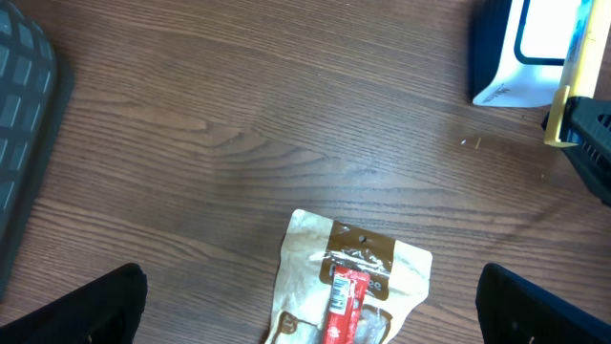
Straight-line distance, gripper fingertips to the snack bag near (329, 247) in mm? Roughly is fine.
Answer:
226 mm
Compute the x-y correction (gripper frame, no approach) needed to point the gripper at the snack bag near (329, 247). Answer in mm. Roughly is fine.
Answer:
right 23 mm; down 135 mm
